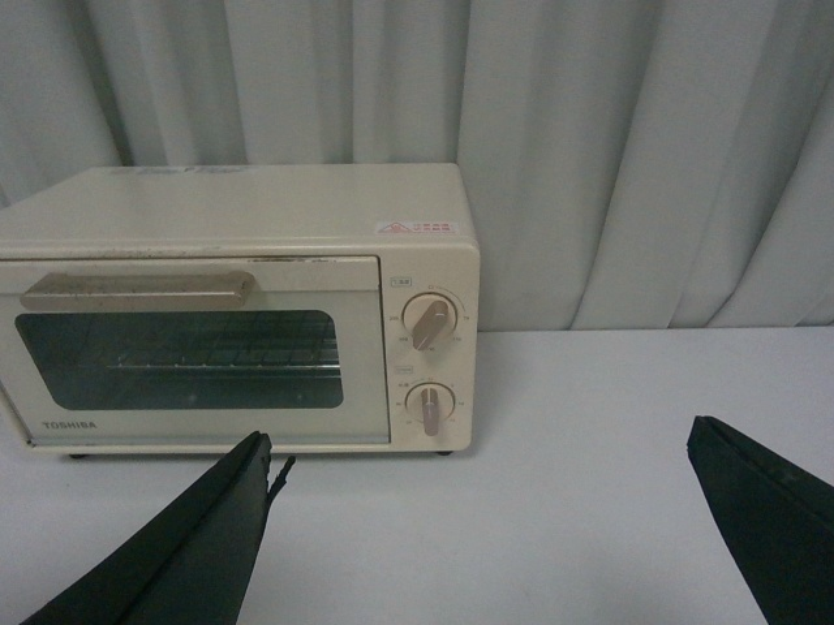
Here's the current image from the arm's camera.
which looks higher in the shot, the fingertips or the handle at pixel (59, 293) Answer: the handle at pixel (59, 293)
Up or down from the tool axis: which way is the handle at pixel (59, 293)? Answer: down
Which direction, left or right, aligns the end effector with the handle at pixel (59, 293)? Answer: left
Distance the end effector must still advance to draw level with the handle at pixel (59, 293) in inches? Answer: around 7.8 in
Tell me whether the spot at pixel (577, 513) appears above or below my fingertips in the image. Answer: below
